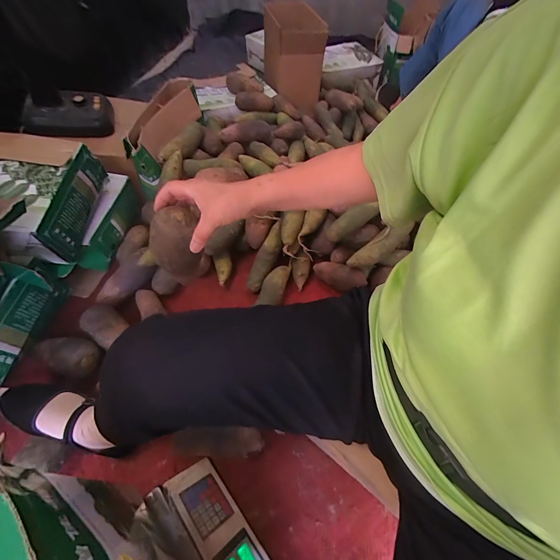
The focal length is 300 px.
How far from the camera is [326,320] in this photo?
0.37 m

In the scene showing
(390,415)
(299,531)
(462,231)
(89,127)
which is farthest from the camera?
(89,127)

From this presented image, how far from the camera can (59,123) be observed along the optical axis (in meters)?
0.93

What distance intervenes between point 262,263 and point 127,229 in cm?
42.2

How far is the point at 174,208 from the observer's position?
0.42 metres

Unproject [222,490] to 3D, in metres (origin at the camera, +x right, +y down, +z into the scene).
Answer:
(-0.106, 0.388, 0.544)

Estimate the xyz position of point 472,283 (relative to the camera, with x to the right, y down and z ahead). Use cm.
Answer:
(13.4, 0.2, 20.6)

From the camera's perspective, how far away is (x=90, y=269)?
81.7 centimetres

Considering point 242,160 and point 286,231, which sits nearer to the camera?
point 286,231

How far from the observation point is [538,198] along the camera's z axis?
16.4 cm

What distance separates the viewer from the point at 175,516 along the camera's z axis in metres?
0.46

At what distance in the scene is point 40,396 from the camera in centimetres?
56.4

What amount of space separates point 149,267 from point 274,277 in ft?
1.07

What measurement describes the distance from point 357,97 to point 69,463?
158.3 centimetres

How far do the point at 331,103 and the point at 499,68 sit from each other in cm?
133.2

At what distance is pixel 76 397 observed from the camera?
1.820 ft

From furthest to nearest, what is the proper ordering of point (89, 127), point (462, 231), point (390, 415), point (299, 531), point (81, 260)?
point (89, 127) > point (81, 260) > point (299, 531) > point (390, 415) > point (462, 231)

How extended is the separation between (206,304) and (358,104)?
1170 millimetres

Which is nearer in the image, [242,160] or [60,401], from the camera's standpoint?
[60,401]

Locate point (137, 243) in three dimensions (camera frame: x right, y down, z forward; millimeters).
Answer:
(-409, -105, 850)

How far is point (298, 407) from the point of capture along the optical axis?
32.6 centimetres

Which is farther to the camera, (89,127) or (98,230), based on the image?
(89,127)

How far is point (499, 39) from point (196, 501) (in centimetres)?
67.7
